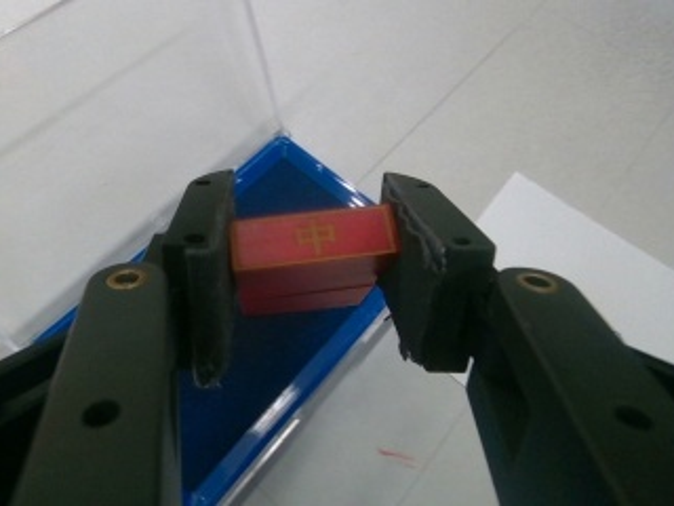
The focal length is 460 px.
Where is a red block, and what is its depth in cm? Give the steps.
Pixel: (310, 258)
Edges: (235, 268), (396, 251)
Span in the image = √((396 - 235)² + (268 - 251)²) = 162 px
Real span ≈ 3.5 cm
Distance = focal length × real span / span in the image = 460 × 3.5 / 162 = 9.9 cm
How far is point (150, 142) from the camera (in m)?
0.22
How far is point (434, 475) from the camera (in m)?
0.16
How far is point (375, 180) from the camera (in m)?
0.21
